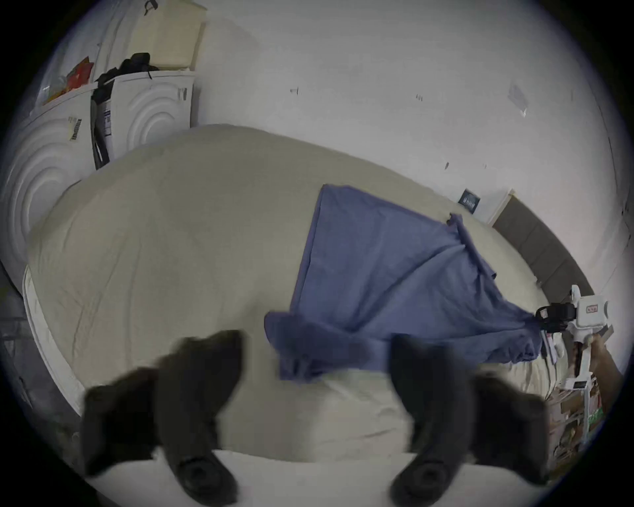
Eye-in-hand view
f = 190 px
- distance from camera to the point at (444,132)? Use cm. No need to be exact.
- about 75 cm
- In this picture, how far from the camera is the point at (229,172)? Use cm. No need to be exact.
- about 38 cm
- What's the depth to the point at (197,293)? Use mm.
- about 176 mm
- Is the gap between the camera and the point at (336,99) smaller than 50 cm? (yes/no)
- no
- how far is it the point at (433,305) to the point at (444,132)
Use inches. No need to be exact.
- about 42 in
